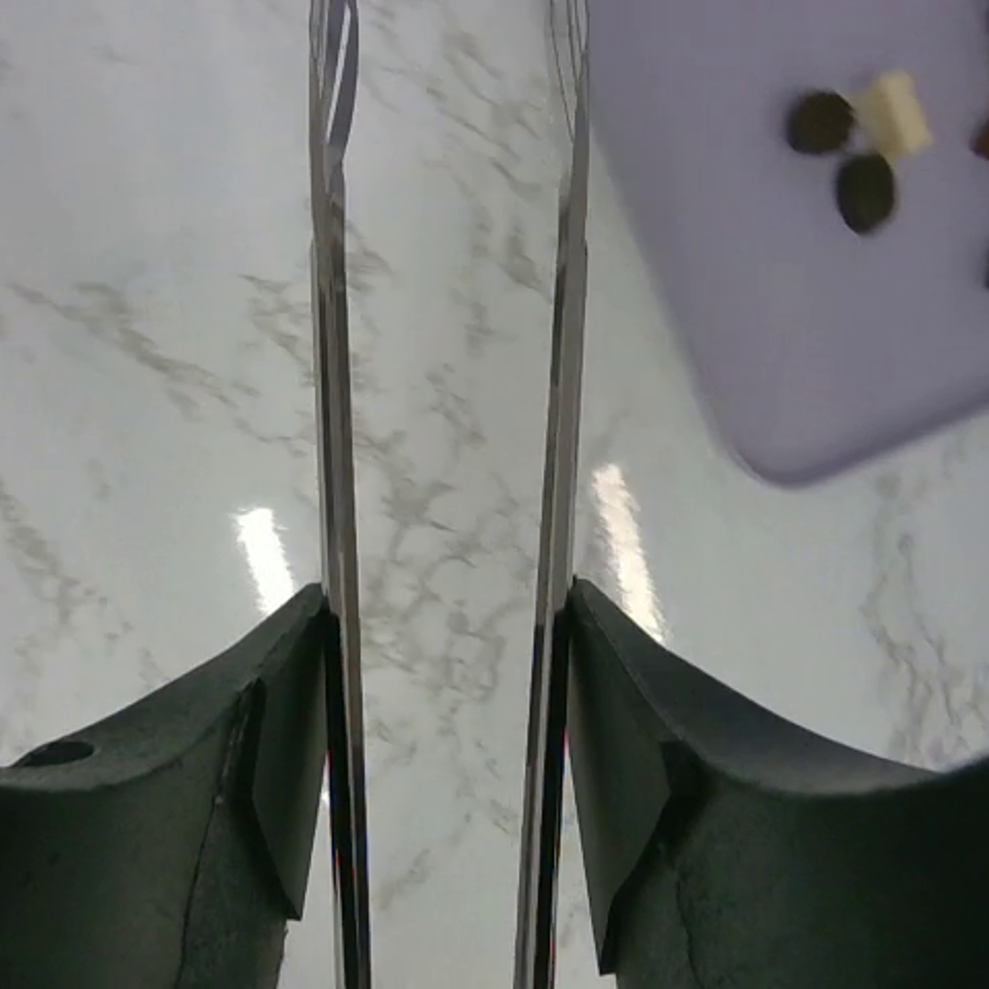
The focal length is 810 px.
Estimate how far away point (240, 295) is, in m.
0.366
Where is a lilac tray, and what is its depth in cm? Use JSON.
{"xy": [839, 345], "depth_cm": 38.6}
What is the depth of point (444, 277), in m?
0.372
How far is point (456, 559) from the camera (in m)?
0.385
